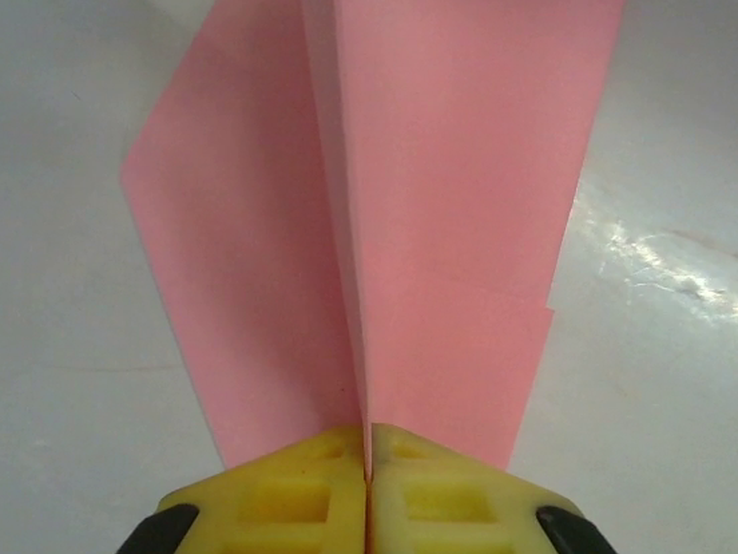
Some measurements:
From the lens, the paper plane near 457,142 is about 5 inches away.
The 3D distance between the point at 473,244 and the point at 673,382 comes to 2 inches.
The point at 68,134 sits 5 inches from the camera.
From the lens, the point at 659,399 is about 4 inches away.
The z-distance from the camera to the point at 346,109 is 5 inches.
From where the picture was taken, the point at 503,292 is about 4 inches away.
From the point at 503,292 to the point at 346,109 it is 2 inches.
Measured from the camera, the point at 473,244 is 4 inches away.
